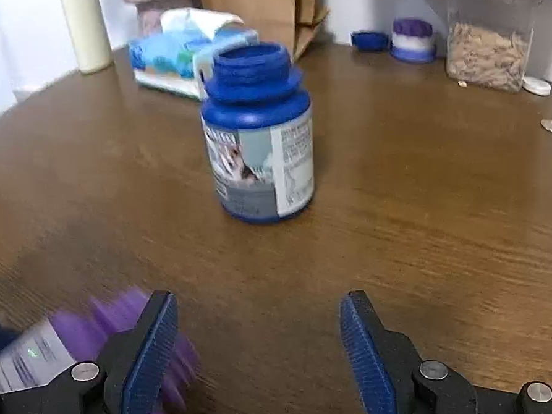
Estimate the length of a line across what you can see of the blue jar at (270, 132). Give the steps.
Real size ≈ 5.8 cm
Edge pixels: (206, 140), (311, 127)
Size in pixels = √((311 − 206)² + (140 − 127)²) = 106 px
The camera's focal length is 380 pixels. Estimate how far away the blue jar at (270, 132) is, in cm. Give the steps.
Distance = focal length × real size / size in pixels = 380 × 5.8 / 106 = 20.8 cm
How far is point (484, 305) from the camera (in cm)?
16.3
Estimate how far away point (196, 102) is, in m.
0.389
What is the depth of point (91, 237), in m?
0.239
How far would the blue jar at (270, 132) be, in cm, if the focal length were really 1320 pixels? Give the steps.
Distance = focal length × real size / size in pixels = 1320 × 5.8 / 106 = 72.2 cm
